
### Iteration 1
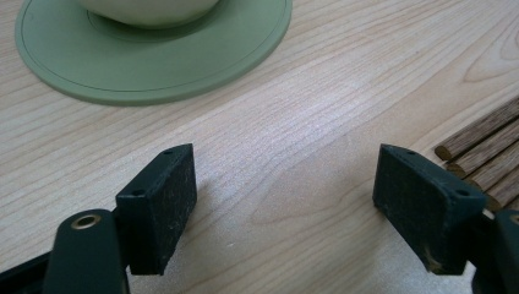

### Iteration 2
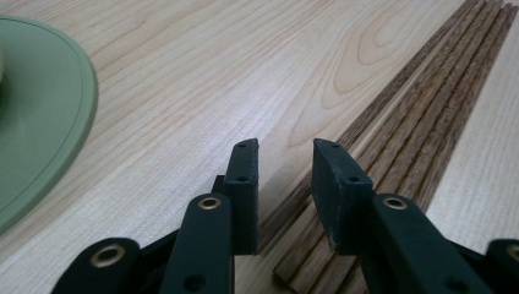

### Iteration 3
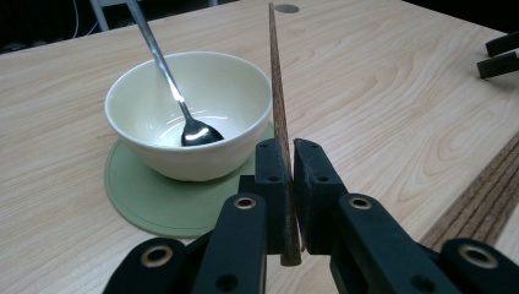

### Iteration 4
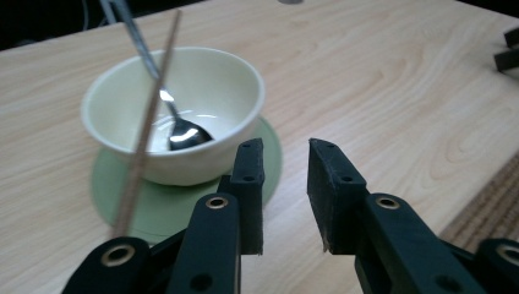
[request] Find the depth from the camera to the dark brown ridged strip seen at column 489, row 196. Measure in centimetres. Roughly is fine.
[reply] 21 centimetres
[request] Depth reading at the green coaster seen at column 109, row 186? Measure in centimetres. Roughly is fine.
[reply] 21 centimetres
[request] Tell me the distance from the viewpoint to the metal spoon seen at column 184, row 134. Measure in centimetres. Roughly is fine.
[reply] 21 centimetres
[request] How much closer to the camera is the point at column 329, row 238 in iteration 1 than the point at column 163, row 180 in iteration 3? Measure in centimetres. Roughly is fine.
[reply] 12 centimetres
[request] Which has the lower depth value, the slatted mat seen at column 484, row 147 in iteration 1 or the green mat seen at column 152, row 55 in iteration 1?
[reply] the slatted mat
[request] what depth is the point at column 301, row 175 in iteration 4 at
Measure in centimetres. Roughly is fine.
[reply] 22 centimetres
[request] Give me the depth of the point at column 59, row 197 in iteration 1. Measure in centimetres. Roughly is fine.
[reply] 10 centimetres
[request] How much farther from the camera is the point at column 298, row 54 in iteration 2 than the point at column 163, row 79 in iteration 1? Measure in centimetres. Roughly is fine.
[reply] 3 centimetres
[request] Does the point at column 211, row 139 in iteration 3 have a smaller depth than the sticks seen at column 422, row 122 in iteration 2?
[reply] no
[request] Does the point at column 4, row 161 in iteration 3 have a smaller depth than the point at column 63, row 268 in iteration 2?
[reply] no
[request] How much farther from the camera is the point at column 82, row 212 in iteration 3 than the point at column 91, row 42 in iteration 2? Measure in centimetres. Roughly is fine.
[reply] 4 centimetres
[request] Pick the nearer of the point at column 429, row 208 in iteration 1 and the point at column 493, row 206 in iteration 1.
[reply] the point at column 429, row 208 in iteration 1
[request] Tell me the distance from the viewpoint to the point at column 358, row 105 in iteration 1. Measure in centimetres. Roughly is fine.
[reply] 13 centimetres
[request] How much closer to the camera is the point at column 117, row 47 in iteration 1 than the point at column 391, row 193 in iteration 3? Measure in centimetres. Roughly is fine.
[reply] 9 centimetres
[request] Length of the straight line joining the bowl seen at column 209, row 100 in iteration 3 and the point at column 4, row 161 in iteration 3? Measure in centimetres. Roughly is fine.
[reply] 19 centimetres
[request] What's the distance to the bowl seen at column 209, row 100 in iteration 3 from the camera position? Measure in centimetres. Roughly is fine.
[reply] 26 centimetres
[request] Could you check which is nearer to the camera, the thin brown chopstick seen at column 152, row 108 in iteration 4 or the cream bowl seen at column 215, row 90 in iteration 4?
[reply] the thin brown chopstick
